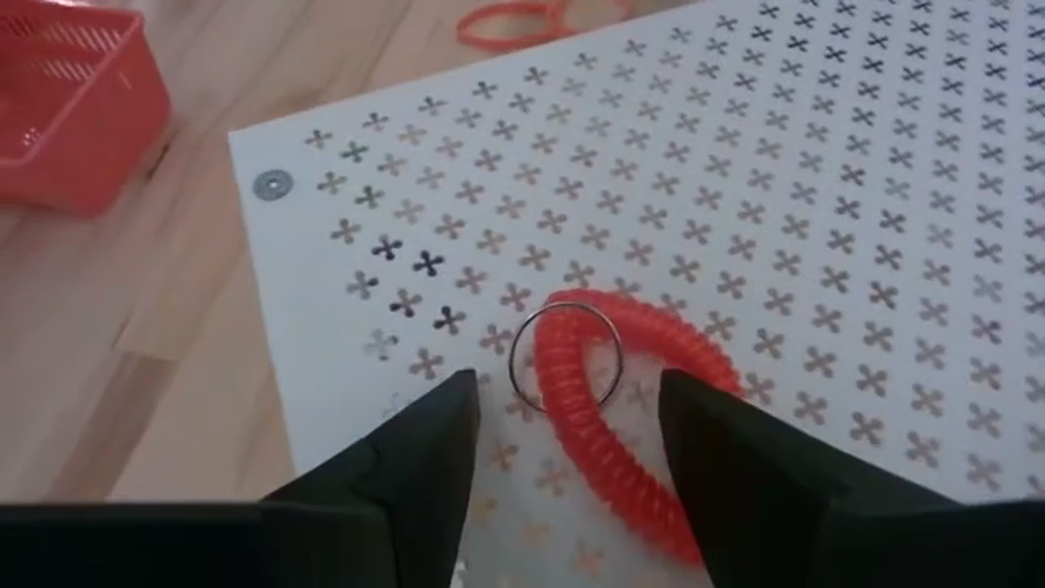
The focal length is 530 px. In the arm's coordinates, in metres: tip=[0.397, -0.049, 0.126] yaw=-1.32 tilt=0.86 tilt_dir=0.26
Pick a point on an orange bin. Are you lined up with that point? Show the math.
Orange bin: pixel (85, 103)
Going straight down, the gripper lands at: (574, 391)
Error right in the picture ≈ -0.234 m
Error up in the picture ≈ 0.179 m
Picture right, in the arm's axes = (cos(yaw), sin(yaw)) = (cos(-1.32), sin(-1.32)) = (0.248, -0.969)
Picture up, in the arm's axes = (-sin(yaw), cos(yaw)) = (0.969, 0.248)
Move = error right × picture right + error up × picture up = -0.234 × (0.248, -0.969) + 0.179 × (0.969, 0.248) = (0.115, 0.271) m
Goal = tip + move = (0.397, -0.049) + (0.115, 0.271) = (0.512, 0.222) m
Distance to move = √(0.115² + 0.271²) = 0.294 m
Lined up (within 0.02 m)? 0.294 ≥ 0.02, so no
